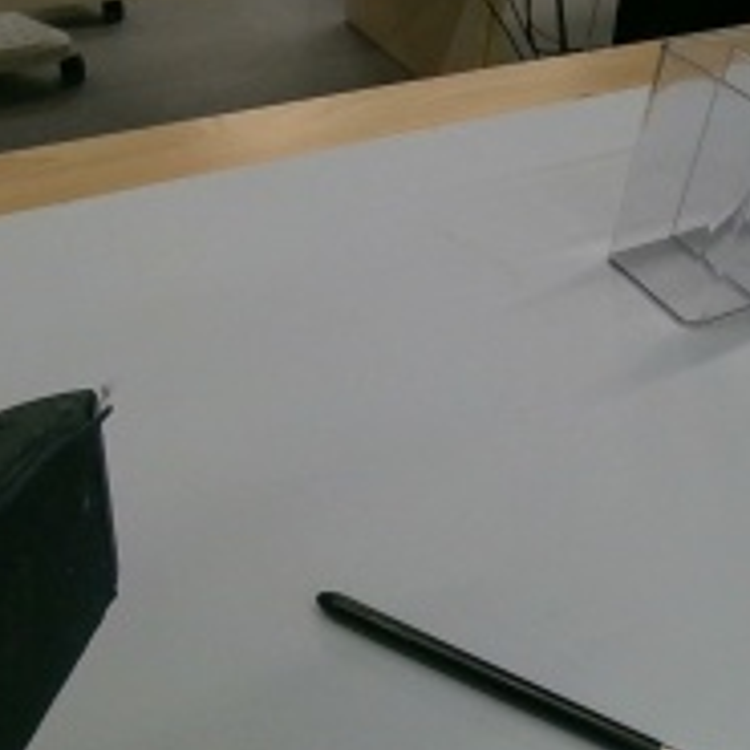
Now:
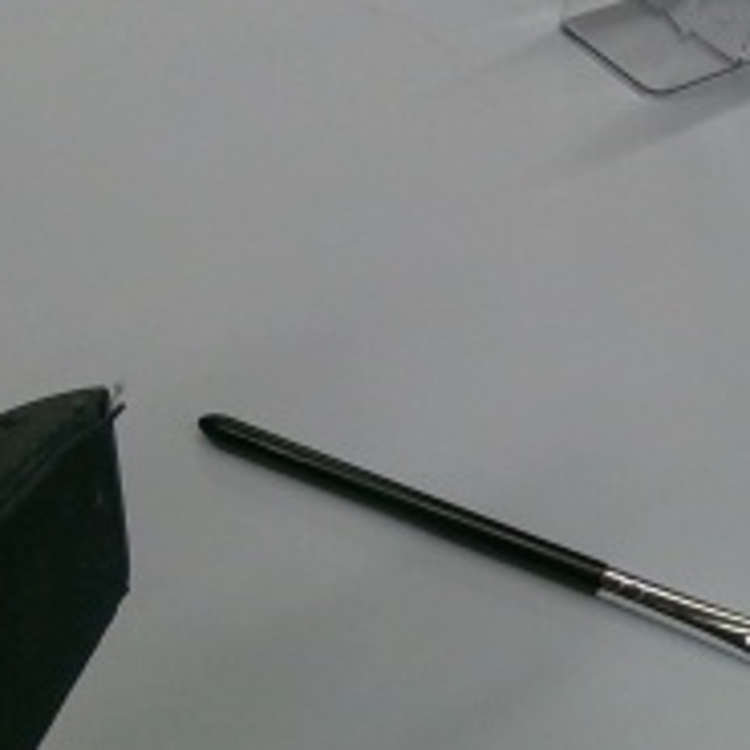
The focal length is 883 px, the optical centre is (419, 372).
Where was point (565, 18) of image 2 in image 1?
[612, 251]
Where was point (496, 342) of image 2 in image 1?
[562, 539]
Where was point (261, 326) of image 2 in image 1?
[364, 514]
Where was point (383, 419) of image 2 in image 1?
[468, 603]
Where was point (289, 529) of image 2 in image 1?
[393, 696]
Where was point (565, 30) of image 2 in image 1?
[612, 262]
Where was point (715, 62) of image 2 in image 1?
[741, 299]
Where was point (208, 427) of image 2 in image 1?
[325, 603]
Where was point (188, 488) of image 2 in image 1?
[307, 655]
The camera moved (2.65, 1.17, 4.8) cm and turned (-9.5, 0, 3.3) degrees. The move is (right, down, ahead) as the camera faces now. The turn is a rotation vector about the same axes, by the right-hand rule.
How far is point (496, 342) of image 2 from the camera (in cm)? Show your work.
Same point in image 1: (562, 539)
Lens distortion: small
Without the rotation = (562, 539) rotated by (9.5, 0, -3.3) degrees = (565, 382)
Shift in x = 565 − 496 = 69 px
Pixels from centre = 565 − 419 = 146 px
Depth = (focal length × move right − pixels from centre × move ahead) / shift = (883 × 2.65 − 146 × 4.8) / 69 = (2339.95 − 700.8) / 69 = 1639.15 / 69 = 23.8 cm
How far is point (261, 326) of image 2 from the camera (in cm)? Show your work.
Same point in image 1: (364, 514)
Lens distortion: small
Without the rotation = (364, 514) rotated by (9.5, 0, -3.3) degrees = (369, 369)
Shift in x = 369 − 261 = 108 px
Pixels from centre = 369 − 419 = -50 px
Depth = (focal length × move right − pixels from centre × move ahead) / shift = (883 × 2.65 − (-50) × 4.8) / 108 = (2339.95 − (-240)) / 108 = 2579.95 / 108 = 23.9 cm
